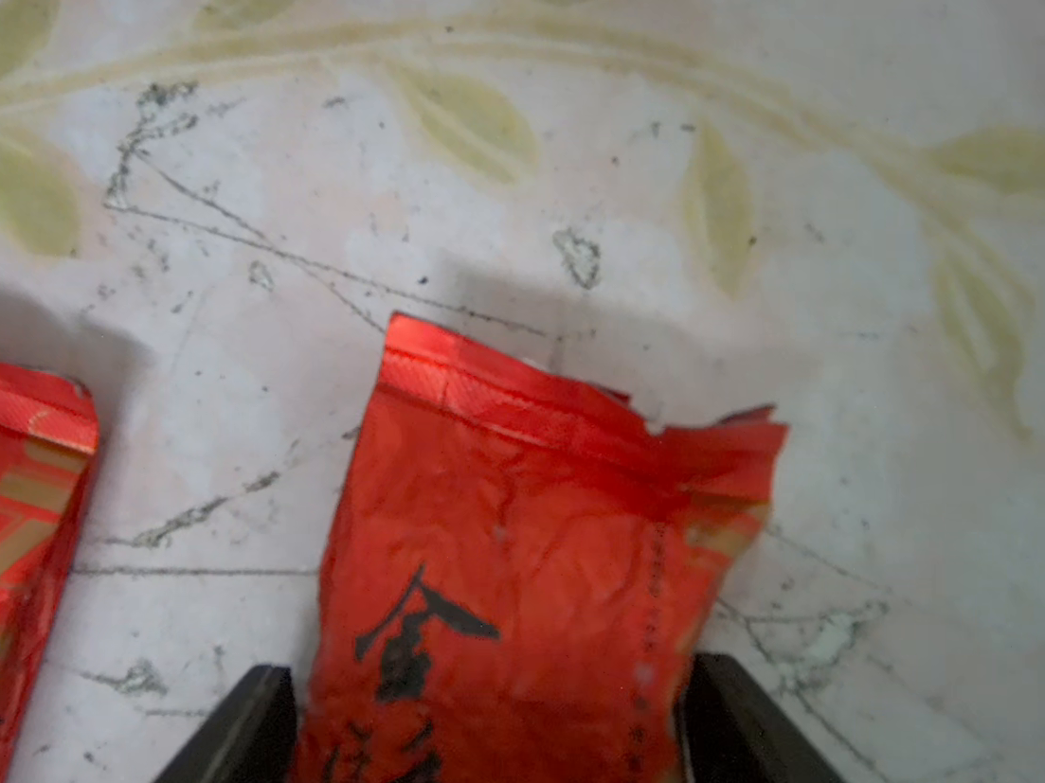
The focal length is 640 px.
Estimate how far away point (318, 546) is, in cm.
10.3
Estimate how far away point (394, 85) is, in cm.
10.8
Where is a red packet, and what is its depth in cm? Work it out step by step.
Position in the image: (538, 536)
Edges: (320, 611), (682, 689)
Size in pixels = sqrt((682 - 320)^2 + (689 - 611)^2) = 370 px
True size ≈ 4.5 cm
Depth = focal length * true size / size in pixels = 640 * 4.5 / 370 = 7.8 cm
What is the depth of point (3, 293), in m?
0.111
